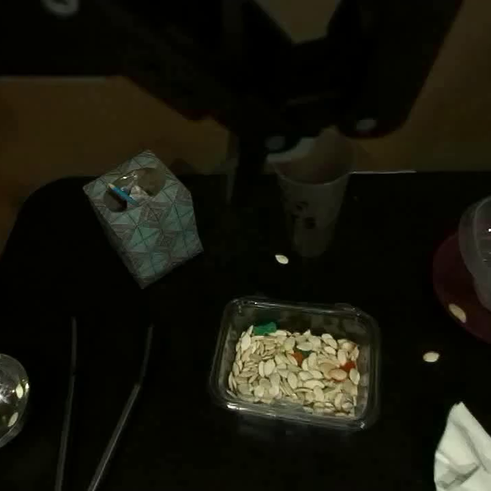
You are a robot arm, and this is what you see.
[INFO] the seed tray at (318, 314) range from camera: 61.5 cm
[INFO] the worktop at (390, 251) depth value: 70.2 cm
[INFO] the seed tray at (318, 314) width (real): 18.7 cm
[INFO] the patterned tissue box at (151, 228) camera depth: 66.6 cm
